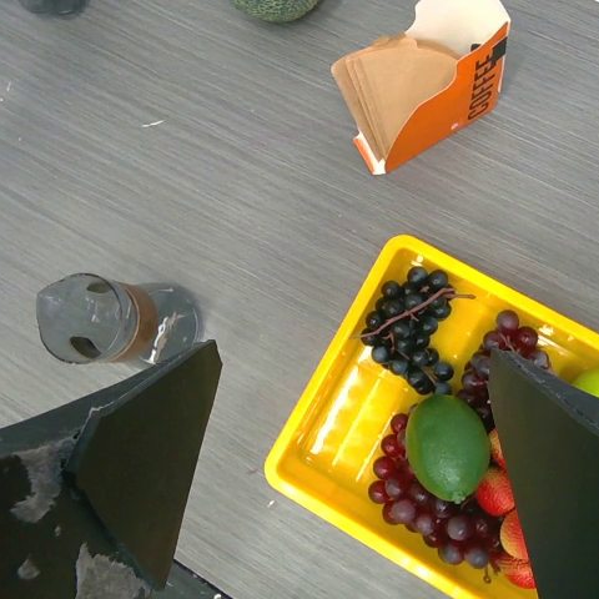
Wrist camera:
Question: If a vertical line through the gripper splits the frame and I delete the piece lacking the green fruit near (448,448), is it the right or left piece that gets deleted?
Answer: left

Question: In an image editor, if I drag the orange pack horizontally until it overlaps the gripper, which direction, right or left, do I drag?
Answer: left

